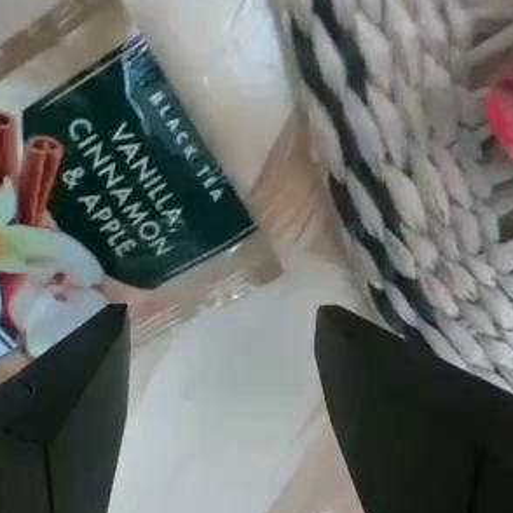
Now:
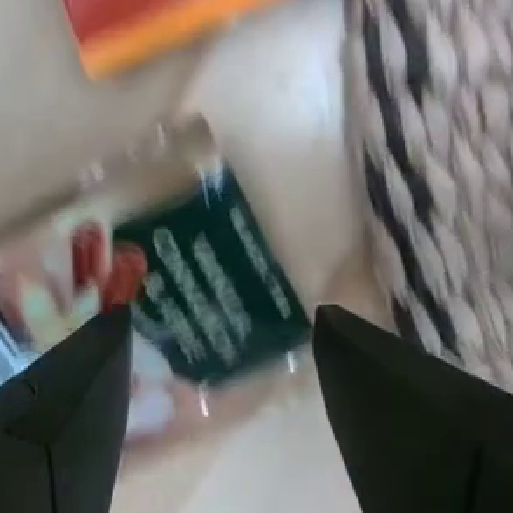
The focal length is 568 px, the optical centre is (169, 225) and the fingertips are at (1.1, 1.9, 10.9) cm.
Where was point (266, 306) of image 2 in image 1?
[197, 194]
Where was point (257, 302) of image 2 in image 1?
[187, 189]
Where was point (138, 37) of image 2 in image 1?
out of view
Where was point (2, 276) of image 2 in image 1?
out of view
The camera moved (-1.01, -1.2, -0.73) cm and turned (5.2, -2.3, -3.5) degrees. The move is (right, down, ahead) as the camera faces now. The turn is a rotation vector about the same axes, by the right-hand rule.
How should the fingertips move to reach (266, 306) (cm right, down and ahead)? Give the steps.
Same point in image 1: (197, 194)
Lens distortion: small
Without the rotation = (197, 194) rotated by (-5.2, 2.3, 3.5) degrees = (220, 248)
Shift in y = 248 - 306 = -58 px
Pixels from centre = 248 - 225 = 23 px
Depth = (focal length · move down - pixels from centre · move ahead) / shift = (568 · (-1.2) - 23 · (-0.73)) / (-58) = (-681.6 - (-16.79)) / (-58) = -664.81 / (-58) = 11.5 cm
Right of the camera = (x - centre x) · depth / focal length = (266 - 169) · 11.5 / 568 = 2.0 cm
Down from the camera = (y - centre y) · depth / focal length = (306 - 225) · 11.5 / 568 = 1.6 cm
Offset = (right, down, depth) - fingertips = (2.0, 1.6, 11.5) - (1.1, 1.9, 10.9) = (0.9, -0.3, 0.6) cm
Between the fingers? maybe
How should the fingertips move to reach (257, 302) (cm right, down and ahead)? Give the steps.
Same point in image 1: (187, 189)
Lens distortion: small
Without the rotation = (187, 189) rotated by (-5.2, 2.3, 3.5) degrees = (210, 242)
Shift in y = 242 - 302 = -60 px
Pixels from centre = 242 - 225 = 17 px
Depth = (focal length · move down - pixels from centre · move ahead) / shift = (568 · (-1.2) - 17 · (-0.73)) / (-60) = (-681.6 - (-12.41)) / (-60) = -669.19 / (-60) = 11.2 cm
Right of the camera = (x - centre x) · depth / focal length = (257 - 169) · 11.2 / 568 = 1.7 cm
Down from the camera = (y - centre y) · depth / focal length = (302 - 225) · 11.2 / 568 = 1.5 cm
Offset = (right, down, depth) - fingertips = (1.7, 1.5, 11.2) - (1.1, 1.9, 10.9) = (0.6, -0.4, 0.3) cm
Between the fingers? yes
